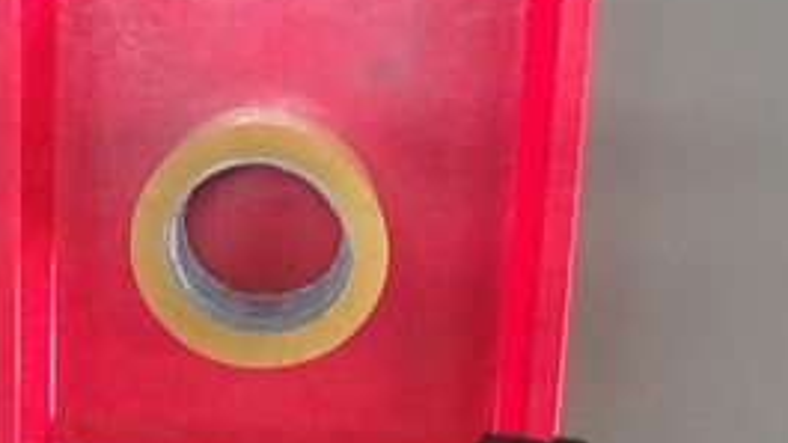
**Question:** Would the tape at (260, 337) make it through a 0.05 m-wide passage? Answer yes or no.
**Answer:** no

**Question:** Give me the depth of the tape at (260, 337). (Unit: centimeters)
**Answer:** 51.4

